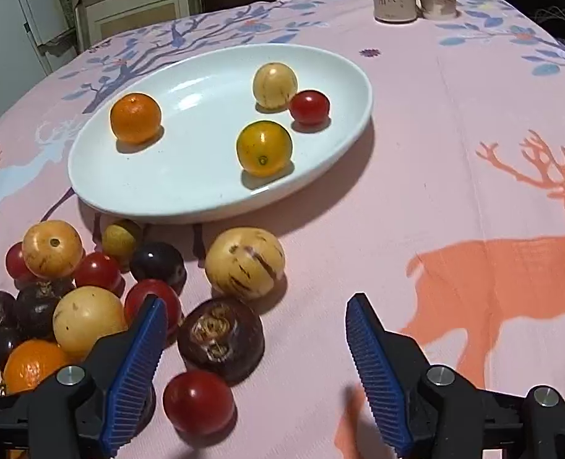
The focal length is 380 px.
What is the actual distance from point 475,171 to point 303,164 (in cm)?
12.3

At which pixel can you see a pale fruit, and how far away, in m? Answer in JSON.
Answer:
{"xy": [273, 85], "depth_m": 0.307}

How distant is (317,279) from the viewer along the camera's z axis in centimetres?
20.5

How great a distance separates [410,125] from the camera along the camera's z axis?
0.292 metres

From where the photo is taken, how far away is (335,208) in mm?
242

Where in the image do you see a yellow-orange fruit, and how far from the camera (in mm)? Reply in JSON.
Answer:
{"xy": [263, 147], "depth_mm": 230}

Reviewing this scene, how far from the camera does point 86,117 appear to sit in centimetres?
41.8

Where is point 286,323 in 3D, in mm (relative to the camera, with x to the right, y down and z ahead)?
(2, 48, 189)

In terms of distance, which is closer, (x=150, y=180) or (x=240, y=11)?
(x=150, y=180)

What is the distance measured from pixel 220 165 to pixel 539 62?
0.372 metres

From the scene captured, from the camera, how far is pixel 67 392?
0.067 m

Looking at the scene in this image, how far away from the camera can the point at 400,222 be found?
0.222 m

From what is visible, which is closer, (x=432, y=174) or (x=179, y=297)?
(x=179, y=297)

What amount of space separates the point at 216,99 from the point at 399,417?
0.348m

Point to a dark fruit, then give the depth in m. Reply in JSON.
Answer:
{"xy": [219, 339], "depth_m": 0.166}

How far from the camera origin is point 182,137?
12.69 inches

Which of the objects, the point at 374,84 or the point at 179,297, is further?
the point at 374,84

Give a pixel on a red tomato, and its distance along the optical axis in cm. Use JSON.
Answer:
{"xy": [309, 107], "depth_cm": 28.0}

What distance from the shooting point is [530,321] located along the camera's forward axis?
159mm

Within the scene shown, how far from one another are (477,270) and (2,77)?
1692 mm

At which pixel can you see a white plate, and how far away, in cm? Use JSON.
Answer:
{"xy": [335, 155], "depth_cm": 22.3}

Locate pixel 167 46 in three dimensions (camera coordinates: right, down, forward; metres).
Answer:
(-0.189, -0.303, 0.562)
